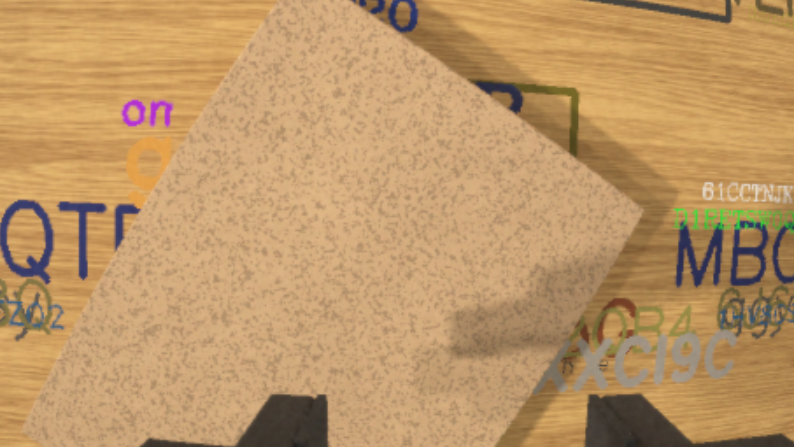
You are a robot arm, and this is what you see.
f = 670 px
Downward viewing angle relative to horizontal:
80°
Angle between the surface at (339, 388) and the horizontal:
0°
